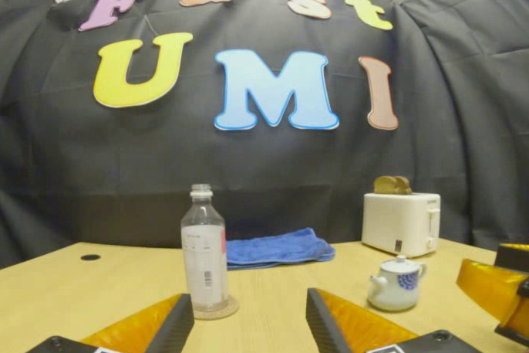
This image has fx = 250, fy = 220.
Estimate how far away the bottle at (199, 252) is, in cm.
36.9
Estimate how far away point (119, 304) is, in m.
0.344
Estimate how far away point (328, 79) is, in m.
0.753
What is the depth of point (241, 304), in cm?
37.5
